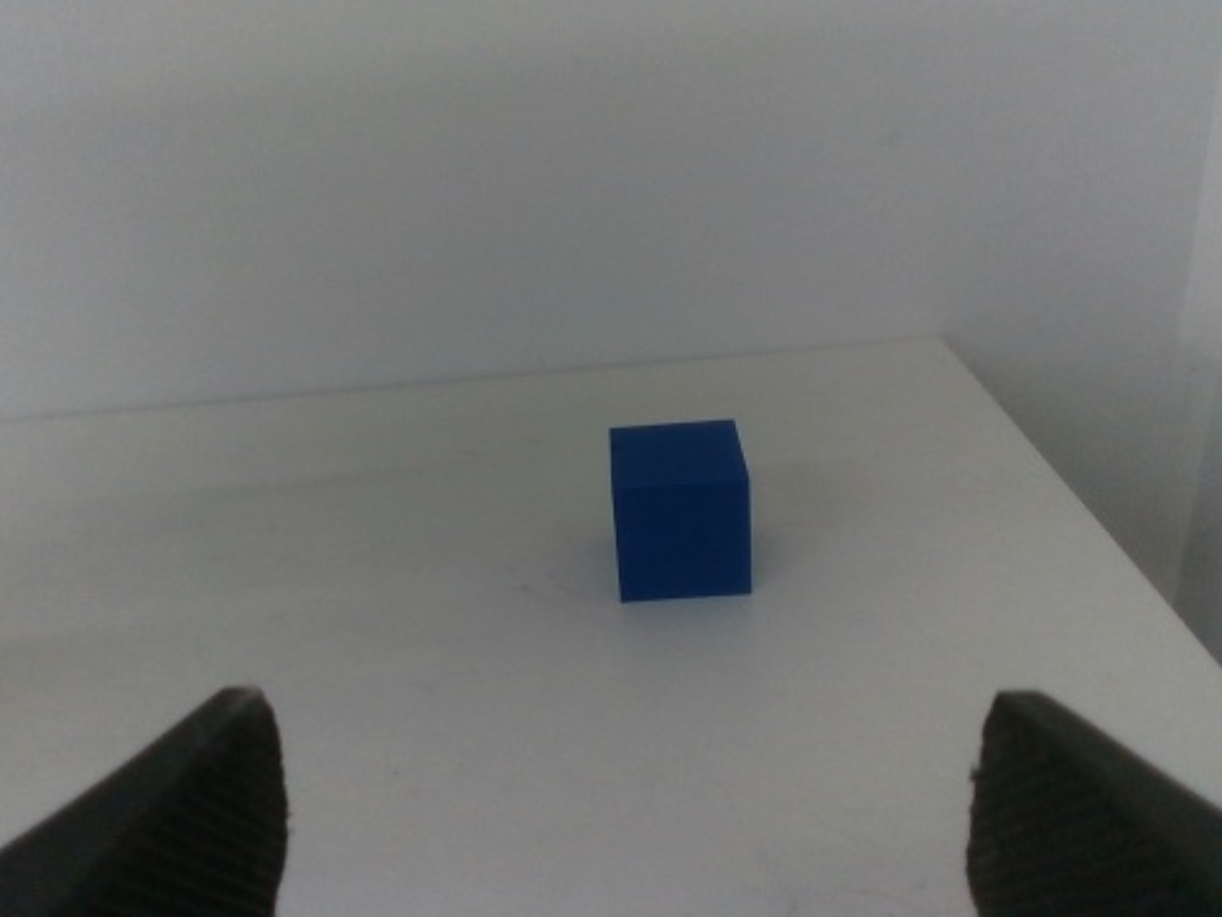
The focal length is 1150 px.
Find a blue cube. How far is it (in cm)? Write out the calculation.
Position in the image: (678, 513)
Opposite edges: (676, 425), (688, 598)
Size in the image = √((688 − 676)² + (598 − 425)²) = 173 px
Actual size ≈ 7.0 cm
Distance from the camera = focal length × actual size ÷ size in the image = 1150 × 7.0 ÷ 173 = 46.5 cm
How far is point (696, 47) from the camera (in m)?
0.591
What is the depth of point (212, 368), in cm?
66.5
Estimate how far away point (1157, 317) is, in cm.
67.3
